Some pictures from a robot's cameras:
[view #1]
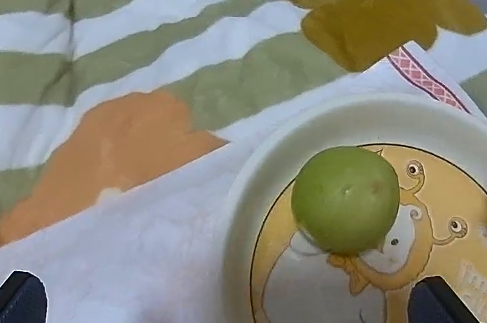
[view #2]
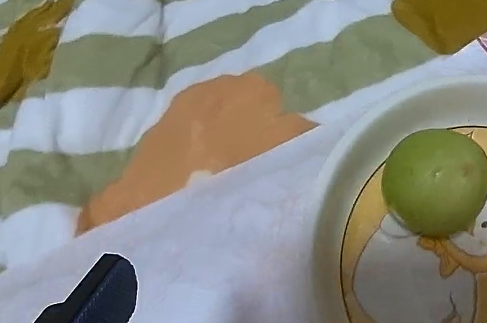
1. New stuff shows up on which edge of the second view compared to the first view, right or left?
Left.
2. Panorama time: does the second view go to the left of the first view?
Yes.
